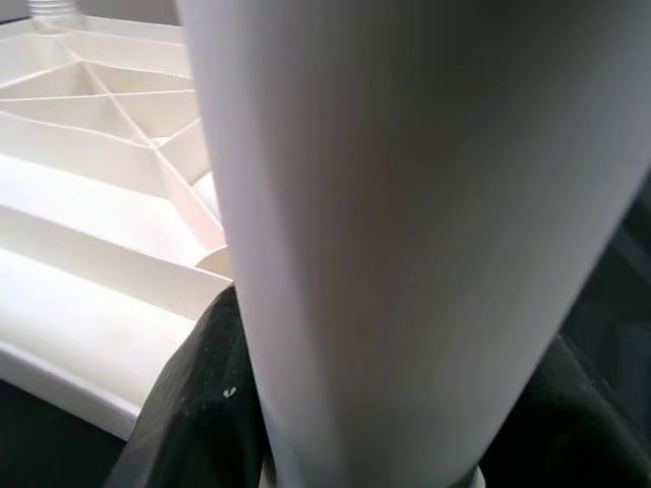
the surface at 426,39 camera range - 4 cm
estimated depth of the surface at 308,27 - 4 cm
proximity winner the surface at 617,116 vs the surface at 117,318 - the surface at 617,116
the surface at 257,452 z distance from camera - 6 cm
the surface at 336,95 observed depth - 4 cm
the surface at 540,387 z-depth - 6 cm
